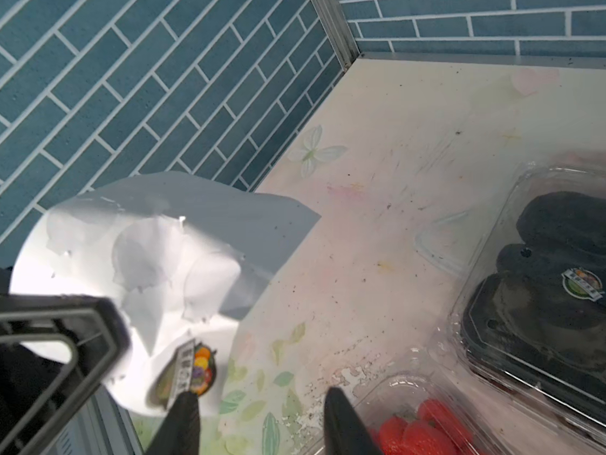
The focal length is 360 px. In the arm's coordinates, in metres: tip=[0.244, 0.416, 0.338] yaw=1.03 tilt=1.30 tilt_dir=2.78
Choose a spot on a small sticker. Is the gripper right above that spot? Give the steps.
Small sticker: pixel (581, 283)
Where the gripper would land: below the picture
Offset right in the picture ~ 0.139 m
Offset up in the picture ~ 0.121 m
Picture right, in the arm's axes = (cos(yaw), sin(yaw)) = (cos(1.03), sin(1.03)) = (0.515, 0.857)
Picture up, in the arm's axes = (-sin(yaw), cos(yaw)) = (-0.857, 0.515)
Move = offset right * picture right + offset up * picture up = 0.139 * (0.515, 0.857) + 0.121 * (-0.857, 0.515) = (-0.032, 0.181) m
New position = tip + move = (0.244, 0.416) + (-0.032, 0.181) = (0.212, 0.597) m
Length of the move = sqrt((-0.032)**2 + 0.181**2) = 0.184 m
Lined up (within 0.02 m)? 0.184 >= 0.02, so no
